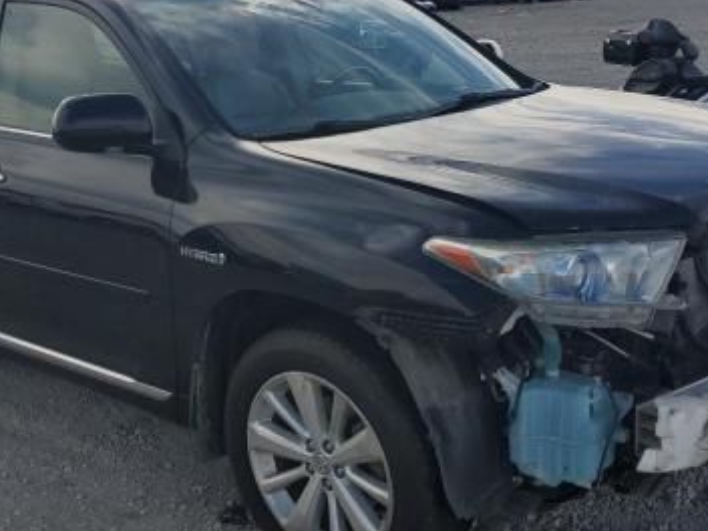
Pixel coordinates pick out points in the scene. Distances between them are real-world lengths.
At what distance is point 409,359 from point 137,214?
1.13 m

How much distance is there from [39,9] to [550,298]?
2392 millimetres

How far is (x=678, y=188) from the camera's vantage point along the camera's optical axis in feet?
9.92

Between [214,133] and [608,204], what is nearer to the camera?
[608,204]

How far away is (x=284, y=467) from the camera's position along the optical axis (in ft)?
11.2

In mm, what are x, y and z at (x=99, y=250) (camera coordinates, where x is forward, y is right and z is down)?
(3703, -886, -53)

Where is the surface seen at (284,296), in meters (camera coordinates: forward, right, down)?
(3.19, -0.21, 0.09)

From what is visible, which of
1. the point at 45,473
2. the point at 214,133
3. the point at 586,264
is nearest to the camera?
the point at 586,264

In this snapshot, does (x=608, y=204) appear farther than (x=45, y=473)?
No

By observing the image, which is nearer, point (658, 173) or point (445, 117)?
point (658, 173)

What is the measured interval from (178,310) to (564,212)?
1340mm

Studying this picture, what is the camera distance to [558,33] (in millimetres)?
29035

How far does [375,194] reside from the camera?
3013mm

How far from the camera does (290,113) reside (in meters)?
3.70

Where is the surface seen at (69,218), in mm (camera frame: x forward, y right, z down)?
(3774, -1011, -168)

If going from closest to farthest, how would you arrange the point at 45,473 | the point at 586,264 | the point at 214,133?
the point at 586,264 < the point at 214,133 < the point at 45,473

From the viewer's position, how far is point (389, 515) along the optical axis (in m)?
3.09

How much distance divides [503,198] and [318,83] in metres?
1.26

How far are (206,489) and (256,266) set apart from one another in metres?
1.23

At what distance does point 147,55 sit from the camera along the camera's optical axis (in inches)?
143

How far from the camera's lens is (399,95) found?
13.3 feet

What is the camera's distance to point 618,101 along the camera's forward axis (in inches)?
167

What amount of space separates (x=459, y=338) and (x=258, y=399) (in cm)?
81
